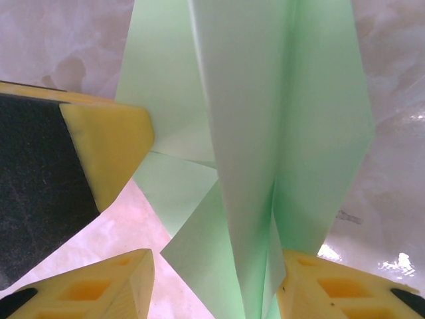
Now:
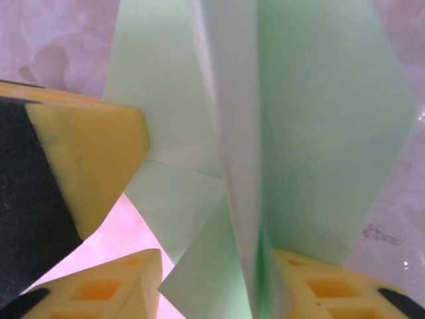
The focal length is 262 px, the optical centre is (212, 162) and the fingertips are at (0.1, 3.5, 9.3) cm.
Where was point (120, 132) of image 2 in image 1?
[131, 129]
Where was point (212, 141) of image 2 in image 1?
[207, 137]
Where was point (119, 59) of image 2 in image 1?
[129, 69]
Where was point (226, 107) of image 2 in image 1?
[219, 108]
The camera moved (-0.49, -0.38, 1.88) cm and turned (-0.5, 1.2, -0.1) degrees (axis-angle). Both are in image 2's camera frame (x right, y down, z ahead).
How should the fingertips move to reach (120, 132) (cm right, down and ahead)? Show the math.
Same point in image 1: (131, 129)
Lens distortion: small
Corrected for the turn = (131, 129) rotated by (0.5, -1.2, 0.1) degrees = (125, 126)
Disparity in y = 126 - 132 = -6 px, too small to triangulate
Depth ≈ 8.3 cm
Right of the camera = (x - centre x) × depth / focal length = (120 - 212) × 8.3 / 262 = -2.9 cm
Down from the camera = (y - centre y) × depth / focal length = (132 - 162) × 8.3 / 262 = -1.0 cm
Offset = (right, down, depth) - fingertips = (-2.9, -1.0, 8.3) - (0.1, 3.5, 9.3) = (-3.0, -4.5, -1.0) cm
Between the fingers? no
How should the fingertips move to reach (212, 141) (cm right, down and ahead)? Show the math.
Same point in image 1: (207, 137)
Lens distortion: small
Corrected for the turn = (207, 137) rotated by (0.5, -1.2, 0.1) degrees = (202, 135)
Disparity in x = 202 - 212 = -10 px
Pixels from centre = 202 - 212 = -10 px
Depth = (focal length × move right - pixels from centre × move ahead) / disparity = (262 × (-0.49) - (-10) × 1.88) / (-10) = (-128.38 - (-18.8)) / (-10) = -109.58 / (-10) = 11.0 cm
Right of the camera = (x - centre x) × depth / focal length = (212 - 212) × 11.0 / 262 = 0.0 cm
Down from the camera = (y - centre y) × depth / focal length = (141 - 162) × 11.0 / 262 = -0.9 cm
Offset = (right, down, depth) - fingertips = (0.0, -0.9, 11.0) - (0.1, 3.5, 9.3) = (-0.1, -4.4, 1.7) cm
Between the fingers? no
